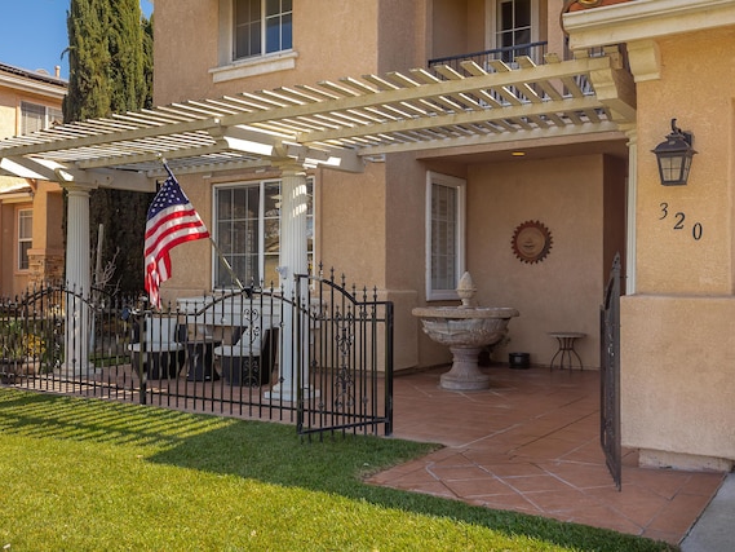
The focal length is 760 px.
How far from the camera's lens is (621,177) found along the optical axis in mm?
11735

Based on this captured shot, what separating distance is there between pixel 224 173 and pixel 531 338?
543 centimetres

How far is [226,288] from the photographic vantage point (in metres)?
11.9

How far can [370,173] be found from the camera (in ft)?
34.6

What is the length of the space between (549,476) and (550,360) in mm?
6270

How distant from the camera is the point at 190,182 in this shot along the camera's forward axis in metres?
12.4

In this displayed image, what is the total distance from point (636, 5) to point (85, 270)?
26.7ft

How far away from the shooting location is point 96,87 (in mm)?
15898

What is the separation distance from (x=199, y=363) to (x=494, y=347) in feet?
15.2

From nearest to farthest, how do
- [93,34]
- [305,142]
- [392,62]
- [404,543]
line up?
[404,543] → [305,142] → [392,62] → [93,34]

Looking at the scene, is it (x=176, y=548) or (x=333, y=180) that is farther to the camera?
(x=333, y=180)

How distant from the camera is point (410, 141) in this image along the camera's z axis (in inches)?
357

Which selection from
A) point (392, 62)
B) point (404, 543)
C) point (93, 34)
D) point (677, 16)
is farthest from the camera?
point (93, 34)

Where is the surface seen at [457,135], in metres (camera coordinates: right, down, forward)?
(1.03, -1.60, 8.65)

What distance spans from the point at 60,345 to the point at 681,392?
7.93m

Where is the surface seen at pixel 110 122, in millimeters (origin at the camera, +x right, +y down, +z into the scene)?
(-2834, -1695, 8387)

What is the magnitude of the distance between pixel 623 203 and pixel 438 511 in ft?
27.7

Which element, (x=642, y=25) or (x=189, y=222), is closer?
(x=642, y=25)

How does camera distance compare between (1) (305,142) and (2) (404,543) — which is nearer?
(2) (404,543)

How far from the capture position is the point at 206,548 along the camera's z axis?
13.6ft

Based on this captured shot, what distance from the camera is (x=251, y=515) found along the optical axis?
466 centimetres

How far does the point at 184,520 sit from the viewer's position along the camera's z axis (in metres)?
4.58

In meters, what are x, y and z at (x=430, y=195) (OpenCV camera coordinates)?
(0.95, -1.21, 11.47)
